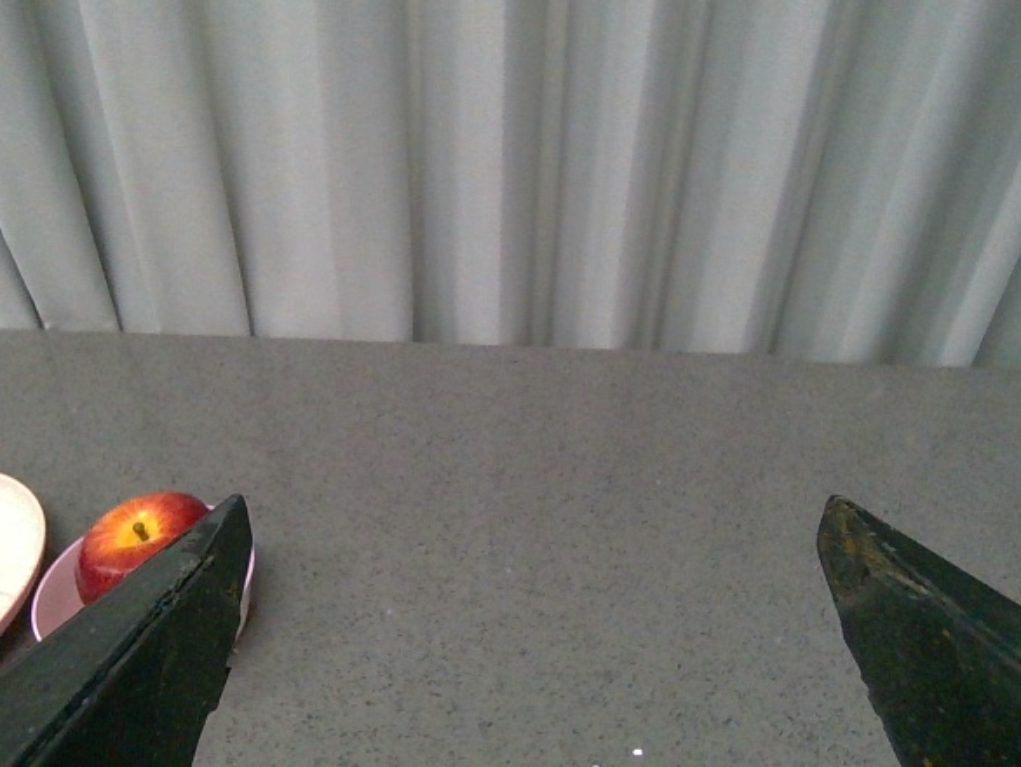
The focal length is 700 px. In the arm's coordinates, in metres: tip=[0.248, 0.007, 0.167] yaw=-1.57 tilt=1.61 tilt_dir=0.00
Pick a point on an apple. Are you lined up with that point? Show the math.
Apple: at (143, 523)
Where the gripper would land, going straight down: below the image
Error right in the image ~ -0.184 m
Error up in the image ~ 0.206 m
Image right, in the arm's axes = (cos(yaw), sin(yaw)) = (cos(-1.57), sin(-1.57)) = (0.001, -1.000)
Image up, in the arm's axes = (-sin(yaw), cos(yaw)) = (1.000, 0.001)
Move = error right * image right + error up * image up = -0.184 * (0.001, -1.000) + 0.206 * (1.000, 0.001) = (0.206, 0.184) m
New position = tip + move = (0.248, 0.007) + (0.206, 0.184) = (0.454, 0.191) m
Distance to move = sqrt(0.206**2 + 0.184**2) = 0.276 m
Lined up (within 0.02 m)? 0.276 >= 0.02, so no
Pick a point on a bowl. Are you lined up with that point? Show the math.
Bowl: at (58, 602)
Where the gripper would land, going straight down: below the image
Error right in the image ~ -0.252 m
Error up in the image ~ 0.210 m
Image right, in the arm's axes = (cos(yaw), sin(yaw)) = (cos(-1.57), sin(-1.57)) = (0.001, -1.000)
Image up, in the arm's axes = (-sin(yaw), cos(yaw)) = (1.000, 0.001)
Move = error right * image right + error up * image up = -0.252 * (0.001, -1.000) + 0.210 * (1.000, 0.001) = (0.210, 0.252) m
New position = tip + move = (0.248, 0.007) + (0.210, 0.252) = (0.458, 0.259) m
Distance to move = sqrt(0.210**2 + 0.252**2) = 0.328 m
Lined up (within 0.02 m)? 0.328 >= 0.02, so no
